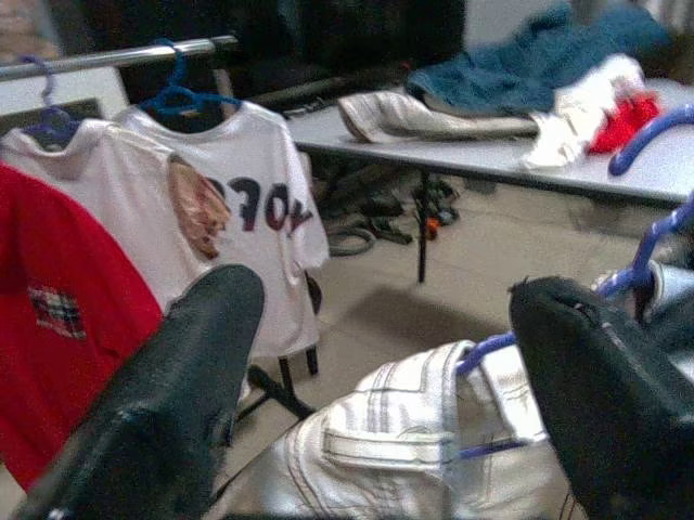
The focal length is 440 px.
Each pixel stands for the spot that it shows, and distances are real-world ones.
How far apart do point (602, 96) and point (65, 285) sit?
840 millimetres

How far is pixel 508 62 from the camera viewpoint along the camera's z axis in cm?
85.8

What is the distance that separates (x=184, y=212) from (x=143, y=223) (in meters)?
0.07

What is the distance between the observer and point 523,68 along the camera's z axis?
83.6cm

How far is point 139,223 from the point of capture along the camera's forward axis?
67.1 centimetres

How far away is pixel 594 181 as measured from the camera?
56.9 centimetres

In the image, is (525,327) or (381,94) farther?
(381,94)

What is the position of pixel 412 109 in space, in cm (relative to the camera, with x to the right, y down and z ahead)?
(10.3, -26.5, 76.5)

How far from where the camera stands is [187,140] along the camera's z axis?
2.417ft

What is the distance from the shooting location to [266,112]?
73.9cm

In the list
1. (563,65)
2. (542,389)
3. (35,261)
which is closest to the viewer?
(542,389)

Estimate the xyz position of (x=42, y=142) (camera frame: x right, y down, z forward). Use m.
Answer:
(-0.435, -0.167, 0.607)

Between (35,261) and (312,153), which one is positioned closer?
(35,261)

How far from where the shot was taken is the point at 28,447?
2.438 ft

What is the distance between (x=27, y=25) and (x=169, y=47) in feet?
2.09

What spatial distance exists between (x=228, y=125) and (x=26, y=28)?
72.1 centimetres

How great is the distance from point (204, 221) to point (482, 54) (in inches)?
25.36

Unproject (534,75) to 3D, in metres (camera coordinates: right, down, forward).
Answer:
(0.337, -0.347, 0.813)

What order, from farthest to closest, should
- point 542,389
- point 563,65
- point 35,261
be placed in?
1. point 563,65
2. point 35,261
3. point 542,389

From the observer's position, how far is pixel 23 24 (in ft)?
3.38

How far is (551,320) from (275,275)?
831mm

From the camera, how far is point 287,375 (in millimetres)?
1117
